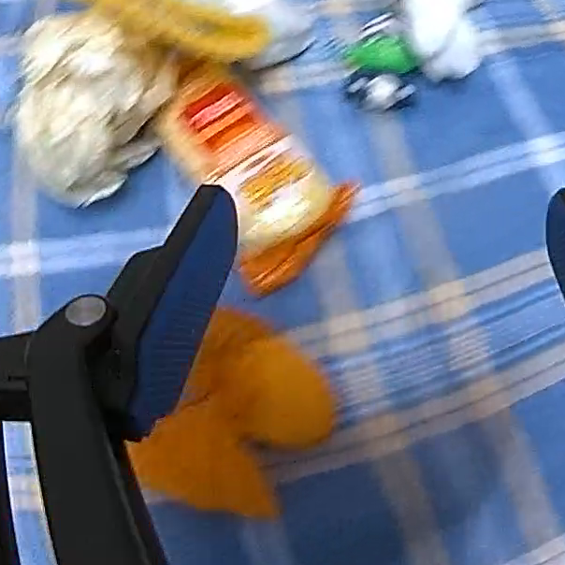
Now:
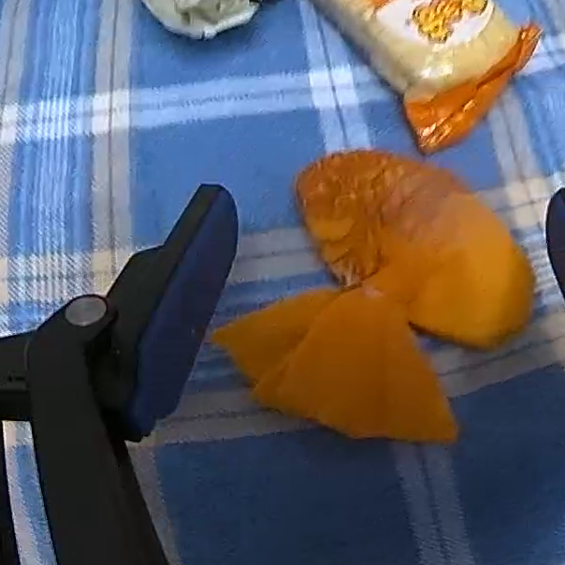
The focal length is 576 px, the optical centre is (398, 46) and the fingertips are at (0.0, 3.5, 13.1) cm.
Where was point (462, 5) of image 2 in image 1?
[285, 174]
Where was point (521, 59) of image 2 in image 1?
[338, 215]
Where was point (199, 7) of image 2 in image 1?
[78, 183]
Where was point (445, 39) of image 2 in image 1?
[269, 206]
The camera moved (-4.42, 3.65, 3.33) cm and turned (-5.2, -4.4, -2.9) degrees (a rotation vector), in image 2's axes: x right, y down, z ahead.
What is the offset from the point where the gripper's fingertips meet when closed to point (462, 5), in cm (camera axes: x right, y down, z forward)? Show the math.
Match in image 1: (285, 174)
Lens distortion: small
Without the rotation = (285, 174) rotated by (5.2, 4.4, 2.9) degrees = (327, 114)
Shift in x = 327 − 462 = -135 px
Pixels from centre = 327 − 398 = -71 px
Depth = (focal length × move right − pixels from centre × move ahead) ÷ shift = (576 × (-4.42) − (-71) × 3.33) ÷ (-135) = (-2545.92 − (-236.43)) ÷ (-135) = -2309.49 ÷ (-135) = 17.1 cm
Right of the camera = (x − centre x) × depth ÷ focal length = (462 − 398) × 17.1 ÷ 576 = 1.9 cm
Down from the camera = (y − centre y) × depth ÷ focal length = (5 − 46) × 17.1 ÷ 576 = -1.2 cm
From the fingertips = (right, down, depth) − fingertips = (1.9, -1.2, 17.1) − (0.0, 3.5, 13.1) = (1.9, -4.7, 4.0) cm
Would the fingertips close on that exact spot? no
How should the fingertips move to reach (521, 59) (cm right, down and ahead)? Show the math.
Match in image 1: (338, 215)
Lens distortion: small
Without the rotation = (338, 215) rotated by (5.2, 4.4, 2.9) degrees = (376, 157)
Shift in x = 376 − 521 = -145 px
Pixels from centre = 376 − 398 = -22 px
Depth = (focal length × move right − pixels from centre × move ahead) ÷ shift = (576 × (-4.42) − (-22) × 3.33) ÷ (-145) = (-2545.92 − (-73.26)) ÷ (-145) = -2472.66 ÷ (-145) = 17.1 cm
Right of the camera = (x − centre x) × depth ÷ focal length = (521 − 398) × 17.1 ÷ 576 = 3.7 cm
Down from the camera = (y − centre y) × depth ÷ focal length = (59 − 46) × 17.1 ÷ 576 = 0.4 cm
From the fingertips = (right, down, depth) − fingertips = (3.7, 0.4, 17.1) − (0.0, 3.5, 13.1) = (3.7, -3.1, 4.0) cm
Would the fingertips close on that exact spot? no
